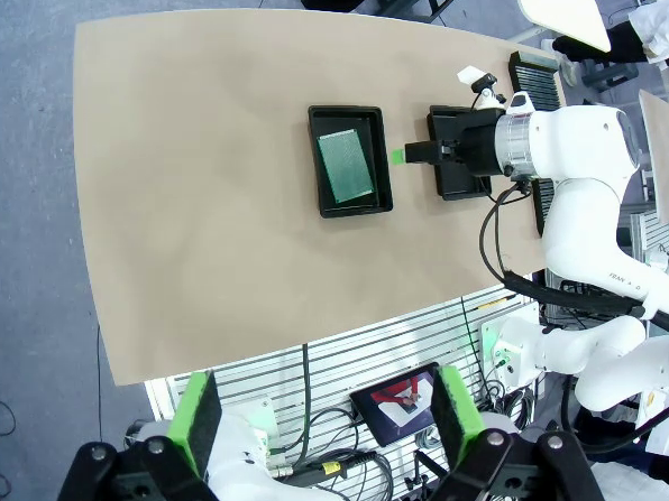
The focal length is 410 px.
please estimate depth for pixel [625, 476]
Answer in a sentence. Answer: The depth of pixel [625, 476] is 235.2 centimetres.
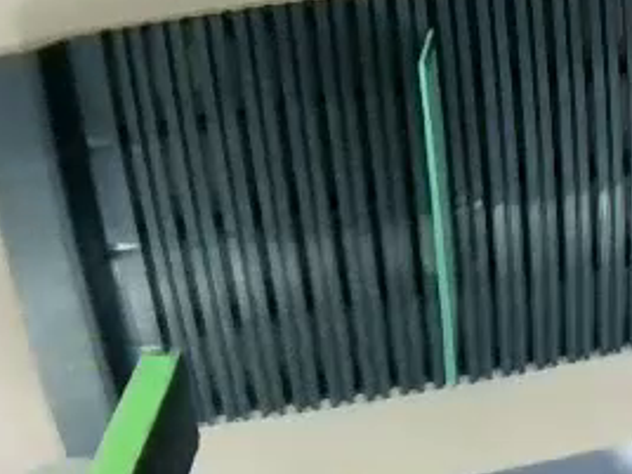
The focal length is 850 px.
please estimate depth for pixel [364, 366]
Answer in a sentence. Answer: The depth of pixel [364, 366] is 36.9 centimetres.
